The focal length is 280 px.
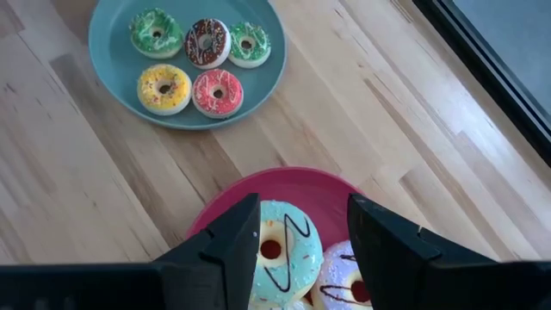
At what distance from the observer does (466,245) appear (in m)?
0.299

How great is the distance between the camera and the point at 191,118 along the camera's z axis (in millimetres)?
267

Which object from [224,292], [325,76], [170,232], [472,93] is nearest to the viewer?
[224,292]

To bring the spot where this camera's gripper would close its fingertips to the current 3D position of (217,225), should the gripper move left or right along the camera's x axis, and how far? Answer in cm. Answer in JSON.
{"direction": "left", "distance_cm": 2.8}

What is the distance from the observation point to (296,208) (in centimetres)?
23.9

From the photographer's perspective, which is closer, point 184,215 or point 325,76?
point 184,215

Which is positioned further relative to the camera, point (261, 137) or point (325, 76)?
point (325, 76)

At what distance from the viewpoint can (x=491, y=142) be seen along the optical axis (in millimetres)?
337

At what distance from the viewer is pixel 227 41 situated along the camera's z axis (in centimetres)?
26.2

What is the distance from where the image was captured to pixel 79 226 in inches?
9.23

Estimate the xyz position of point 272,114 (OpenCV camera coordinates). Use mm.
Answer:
(-7, -44, 293)

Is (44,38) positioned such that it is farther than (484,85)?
No

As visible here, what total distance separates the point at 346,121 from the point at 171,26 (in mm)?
202

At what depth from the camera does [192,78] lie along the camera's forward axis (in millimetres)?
279

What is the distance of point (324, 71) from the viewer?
317 millimetres

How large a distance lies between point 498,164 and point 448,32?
0.586 feet

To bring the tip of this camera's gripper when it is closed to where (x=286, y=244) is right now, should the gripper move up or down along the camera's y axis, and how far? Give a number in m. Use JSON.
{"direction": "down", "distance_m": 0.051}

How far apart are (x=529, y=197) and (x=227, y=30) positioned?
1.283ft

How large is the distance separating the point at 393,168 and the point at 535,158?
19.8 cm

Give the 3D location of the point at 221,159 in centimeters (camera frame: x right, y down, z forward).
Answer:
(-5.6, 0.4, 27.1)

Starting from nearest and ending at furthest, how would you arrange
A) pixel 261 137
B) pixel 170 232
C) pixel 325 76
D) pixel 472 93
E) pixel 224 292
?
pixel 224 292 < pixel 170 232 < pixel 261 137 < pixel 325 76 < pixel 472 93

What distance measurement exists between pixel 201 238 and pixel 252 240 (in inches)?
0.92

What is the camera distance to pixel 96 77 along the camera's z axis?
0.267m

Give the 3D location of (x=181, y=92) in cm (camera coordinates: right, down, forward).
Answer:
(-9.0, -5.8, 25.6)

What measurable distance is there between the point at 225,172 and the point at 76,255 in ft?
0.460

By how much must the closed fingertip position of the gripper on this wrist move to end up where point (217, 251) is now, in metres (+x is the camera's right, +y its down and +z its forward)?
(-0.024, 0.003, -0.047)

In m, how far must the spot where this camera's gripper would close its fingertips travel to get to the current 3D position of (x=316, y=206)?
0.161
